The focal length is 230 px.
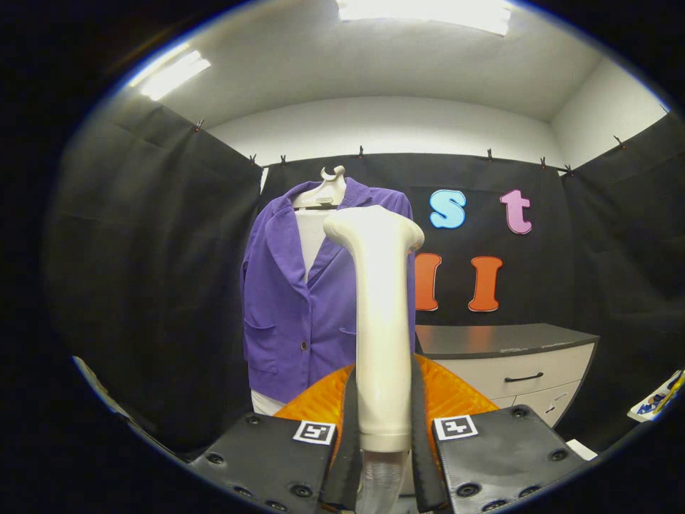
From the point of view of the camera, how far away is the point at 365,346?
11.3 cm

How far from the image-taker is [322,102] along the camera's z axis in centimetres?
185.7

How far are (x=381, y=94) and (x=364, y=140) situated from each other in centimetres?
76.6

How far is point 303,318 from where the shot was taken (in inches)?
19.65

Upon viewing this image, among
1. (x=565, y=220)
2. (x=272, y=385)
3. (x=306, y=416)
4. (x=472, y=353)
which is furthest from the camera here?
(x=565, y=220)

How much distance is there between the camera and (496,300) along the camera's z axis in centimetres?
93.8

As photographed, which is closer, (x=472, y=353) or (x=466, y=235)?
(x=472, y=353)

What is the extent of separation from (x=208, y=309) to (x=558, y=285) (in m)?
1.814

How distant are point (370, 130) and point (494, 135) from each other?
3.498 feet

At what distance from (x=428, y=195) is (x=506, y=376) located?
103.4 centimetres

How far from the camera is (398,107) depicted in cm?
166.0

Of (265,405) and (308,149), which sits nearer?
(265,405)

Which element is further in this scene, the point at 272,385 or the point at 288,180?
the point at 288,180

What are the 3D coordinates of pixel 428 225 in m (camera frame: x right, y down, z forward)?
(0.425, -0.183, 1.105)

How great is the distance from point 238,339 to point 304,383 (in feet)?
2.995

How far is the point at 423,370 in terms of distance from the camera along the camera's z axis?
0.341ft

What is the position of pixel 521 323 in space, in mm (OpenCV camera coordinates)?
(875, 380, 869)

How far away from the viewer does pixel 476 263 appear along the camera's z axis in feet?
3.277

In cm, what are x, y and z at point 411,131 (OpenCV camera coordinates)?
(49.9, -117.9, 158.3)

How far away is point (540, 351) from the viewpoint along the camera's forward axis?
35.6 cm

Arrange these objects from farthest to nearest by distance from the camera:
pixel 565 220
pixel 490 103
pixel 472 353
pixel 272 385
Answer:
pixel 490 103 > pixel 565 220 > pixel 272 385 > pixel 472 353

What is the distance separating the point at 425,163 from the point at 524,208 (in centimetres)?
62.8

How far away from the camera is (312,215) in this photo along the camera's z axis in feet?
1.951
